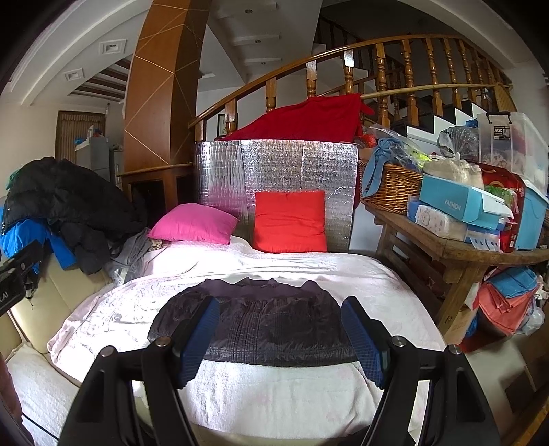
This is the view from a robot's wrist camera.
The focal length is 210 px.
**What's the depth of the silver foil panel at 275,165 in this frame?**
119.7 cm

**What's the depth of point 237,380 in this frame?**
38.5 cm

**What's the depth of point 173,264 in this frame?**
84.8 cm

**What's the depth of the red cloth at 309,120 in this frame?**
108.8 cm

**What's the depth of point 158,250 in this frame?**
85.8 cm

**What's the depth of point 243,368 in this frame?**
41.6 cm

